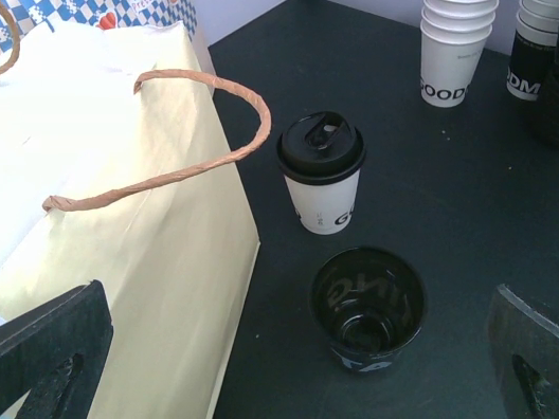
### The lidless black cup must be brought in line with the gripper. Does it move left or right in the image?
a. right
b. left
b.

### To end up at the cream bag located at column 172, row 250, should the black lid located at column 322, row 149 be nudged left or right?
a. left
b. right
a.

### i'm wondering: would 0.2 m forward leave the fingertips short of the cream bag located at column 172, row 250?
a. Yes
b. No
b.

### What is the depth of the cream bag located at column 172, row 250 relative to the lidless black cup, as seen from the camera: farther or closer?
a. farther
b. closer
b.

